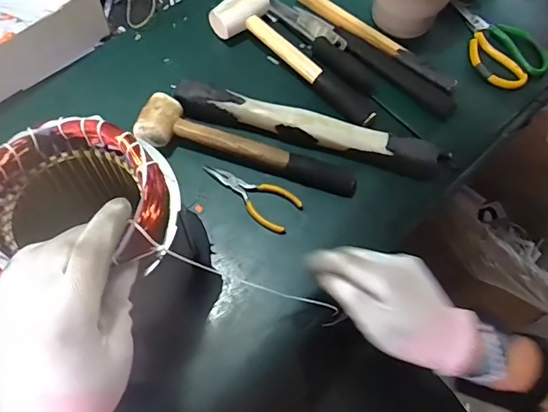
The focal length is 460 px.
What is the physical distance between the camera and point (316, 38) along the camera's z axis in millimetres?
626

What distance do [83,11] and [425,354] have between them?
57.0 centimetres

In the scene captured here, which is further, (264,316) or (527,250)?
(527,250)

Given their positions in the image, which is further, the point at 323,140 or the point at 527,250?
the point at 527,250

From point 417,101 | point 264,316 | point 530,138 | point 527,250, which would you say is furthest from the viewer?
point 527,250

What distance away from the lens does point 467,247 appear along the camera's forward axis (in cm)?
89.8

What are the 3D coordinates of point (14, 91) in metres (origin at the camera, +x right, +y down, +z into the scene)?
(-0.329, -0.146, 0.586)

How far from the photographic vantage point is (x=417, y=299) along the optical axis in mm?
383

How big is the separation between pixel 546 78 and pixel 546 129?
480 millimetres

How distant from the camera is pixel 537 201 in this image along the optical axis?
115.6 centimetres

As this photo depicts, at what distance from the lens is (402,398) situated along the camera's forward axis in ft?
2.038

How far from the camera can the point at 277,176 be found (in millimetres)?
546

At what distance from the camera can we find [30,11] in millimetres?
634

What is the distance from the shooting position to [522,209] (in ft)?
3.999

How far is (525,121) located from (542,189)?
58.6 centimetres

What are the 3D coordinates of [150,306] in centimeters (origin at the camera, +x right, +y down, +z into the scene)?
(-11.7, 9.5, 43.9)

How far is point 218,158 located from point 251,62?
6.59 inches

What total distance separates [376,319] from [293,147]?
0.250 meters

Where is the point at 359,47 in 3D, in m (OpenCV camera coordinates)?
(0.117, -0.217, 0.631)

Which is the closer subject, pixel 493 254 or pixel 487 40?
pixel 487 40

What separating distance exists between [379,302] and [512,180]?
96.1cm

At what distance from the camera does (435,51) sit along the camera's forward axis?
0.725m

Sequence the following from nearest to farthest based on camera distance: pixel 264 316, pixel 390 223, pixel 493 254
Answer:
pixel 264 316
pixel 390 223
pixel 493 254
